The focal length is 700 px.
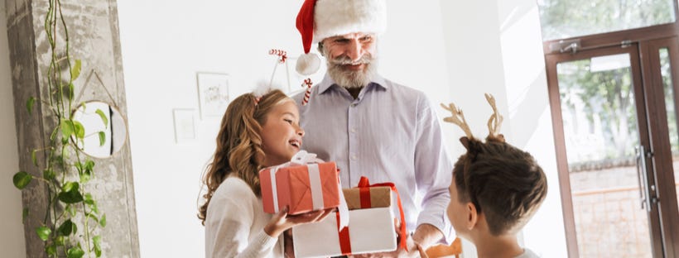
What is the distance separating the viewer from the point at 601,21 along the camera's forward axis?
5.30 meters

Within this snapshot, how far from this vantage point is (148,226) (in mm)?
3328

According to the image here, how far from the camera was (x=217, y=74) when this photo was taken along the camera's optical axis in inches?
145

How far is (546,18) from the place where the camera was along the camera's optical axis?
5418 mm

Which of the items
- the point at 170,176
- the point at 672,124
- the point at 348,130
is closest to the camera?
the point at 348,130

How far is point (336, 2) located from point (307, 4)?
0.15 meters

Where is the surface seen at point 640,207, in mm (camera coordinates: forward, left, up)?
(5262, -2264, -589)

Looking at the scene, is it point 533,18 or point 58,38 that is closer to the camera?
point 58,38

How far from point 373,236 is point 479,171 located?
36 centimetres

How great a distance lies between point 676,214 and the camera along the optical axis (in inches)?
202

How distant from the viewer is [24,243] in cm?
284

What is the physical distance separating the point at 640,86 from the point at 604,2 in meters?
0.68

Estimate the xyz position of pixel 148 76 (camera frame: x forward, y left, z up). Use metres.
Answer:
(3.38, 0.92, 0.25)

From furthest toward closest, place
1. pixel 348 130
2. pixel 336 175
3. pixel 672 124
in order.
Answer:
pixel 672 124 → pixel 348 130 → pixel 336 175

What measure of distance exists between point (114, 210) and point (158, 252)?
2.05 feet

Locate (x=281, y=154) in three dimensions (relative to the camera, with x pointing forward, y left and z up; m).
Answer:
(1.99, 0.16, -0.07)

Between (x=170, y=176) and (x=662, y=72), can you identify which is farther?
(x=662, y=72)

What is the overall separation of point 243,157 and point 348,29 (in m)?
0.59

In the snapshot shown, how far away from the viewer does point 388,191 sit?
1839 mm

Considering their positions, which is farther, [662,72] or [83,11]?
[662,72]

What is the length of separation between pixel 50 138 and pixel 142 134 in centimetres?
72

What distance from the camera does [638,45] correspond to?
5230 mm

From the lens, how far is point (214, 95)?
3674mm
